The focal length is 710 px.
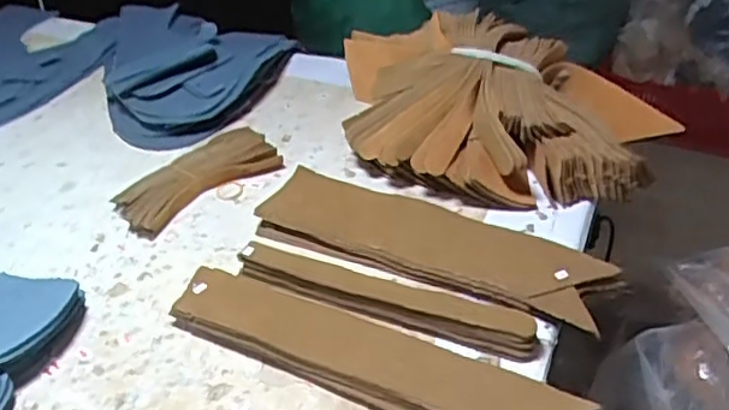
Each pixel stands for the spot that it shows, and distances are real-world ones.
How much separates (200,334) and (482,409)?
183mm

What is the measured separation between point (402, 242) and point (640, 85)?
159.8cm

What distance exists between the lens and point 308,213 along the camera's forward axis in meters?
0.50

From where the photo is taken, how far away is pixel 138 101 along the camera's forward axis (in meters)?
0.61

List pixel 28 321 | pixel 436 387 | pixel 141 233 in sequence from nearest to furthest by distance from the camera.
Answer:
pixel 436 387 < pixel 28 321 < pixel 141 233

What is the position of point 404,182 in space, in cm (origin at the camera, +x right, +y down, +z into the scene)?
(3.1, -1.8, 54.3)

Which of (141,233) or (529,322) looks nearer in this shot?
(529,322)

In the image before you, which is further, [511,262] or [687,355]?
[687,355]

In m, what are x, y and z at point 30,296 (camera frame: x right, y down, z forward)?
(-0.207, 0.057, 0.436)

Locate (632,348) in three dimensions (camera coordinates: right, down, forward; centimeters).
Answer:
(24.1, 12.9, 63.8)

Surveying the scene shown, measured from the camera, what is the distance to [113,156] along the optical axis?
1.974 feet

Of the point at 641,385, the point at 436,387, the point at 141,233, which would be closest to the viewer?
the point at 436,387

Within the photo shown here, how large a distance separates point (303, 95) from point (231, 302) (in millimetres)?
288

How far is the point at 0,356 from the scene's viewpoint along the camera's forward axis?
1.297 ft

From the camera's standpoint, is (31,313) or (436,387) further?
(31,313)

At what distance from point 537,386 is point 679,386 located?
1.012 feet

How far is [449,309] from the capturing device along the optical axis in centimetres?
41.3

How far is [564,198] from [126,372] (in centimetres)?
31.8

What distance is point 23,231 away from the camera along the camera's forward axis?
53.2 centimetres

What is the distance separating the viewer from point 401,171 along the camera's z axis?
1.763 ft

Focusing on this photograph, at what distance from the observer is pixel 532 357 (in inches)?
16.15

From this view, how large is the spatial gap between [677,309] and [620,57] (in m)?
1.34

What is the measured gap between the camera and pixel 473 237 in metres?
0.47
